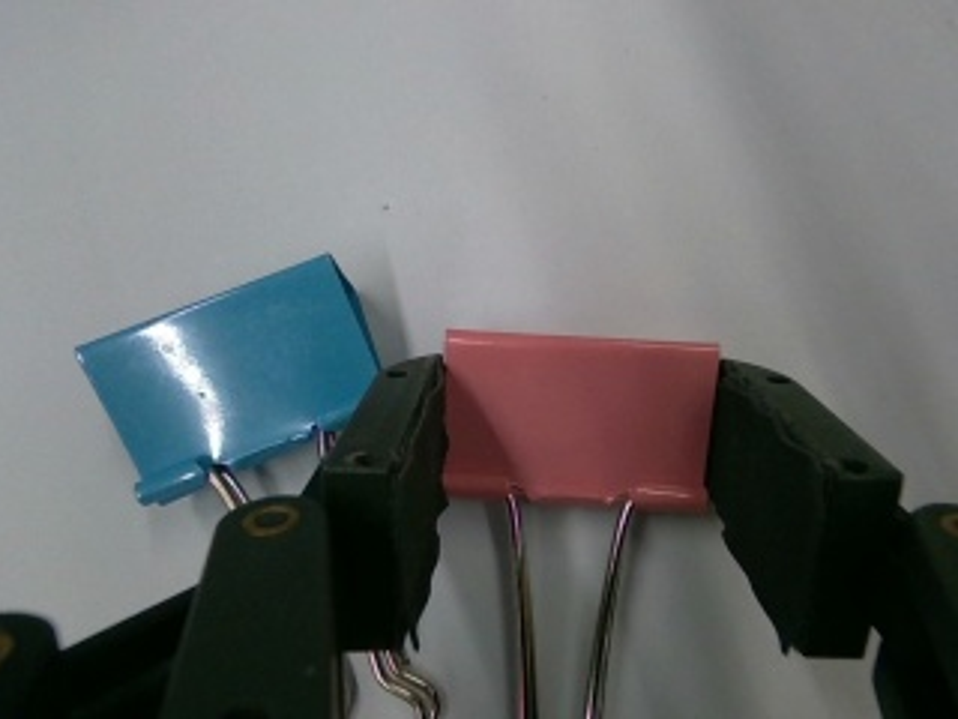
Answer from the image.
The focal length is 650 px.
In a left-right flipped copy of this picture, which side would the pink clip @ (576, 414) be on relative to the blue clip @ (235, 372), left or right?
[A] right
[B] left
B
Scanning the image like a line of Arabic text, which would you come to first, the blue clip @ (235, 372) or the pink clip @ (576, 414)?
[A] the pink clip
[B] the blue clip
A
